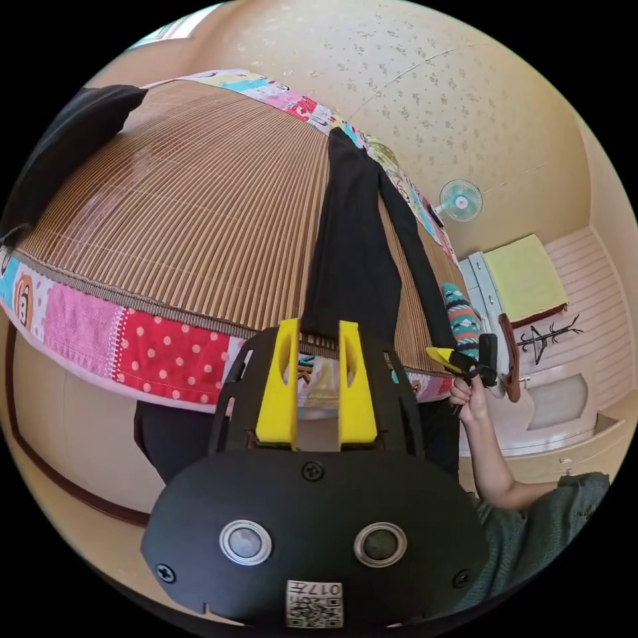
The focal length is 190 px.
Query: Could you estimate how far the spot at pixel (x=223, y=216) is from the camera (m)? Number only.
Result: 0.248
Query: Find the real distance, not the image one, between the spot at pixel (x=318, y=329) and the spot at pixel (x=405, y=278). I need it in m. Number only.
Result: 0.401
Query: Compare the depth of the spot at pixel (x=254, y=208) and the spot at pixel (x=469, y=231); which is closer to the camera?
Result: spot at pixel (x=254, y=208)
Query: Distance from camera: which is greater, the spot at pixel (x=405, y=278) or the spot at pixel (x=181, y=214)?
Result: spot at pixel (x=405, y=278)
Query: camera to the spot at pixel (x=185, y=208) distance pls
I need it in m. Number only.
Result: 0.212
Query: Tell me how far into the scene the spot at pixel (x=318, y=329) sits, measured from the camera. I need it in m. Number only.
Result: 0.288
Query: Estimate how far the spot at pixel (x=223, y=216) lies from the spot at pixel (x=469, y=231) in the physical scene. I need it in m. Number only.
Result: 2.612
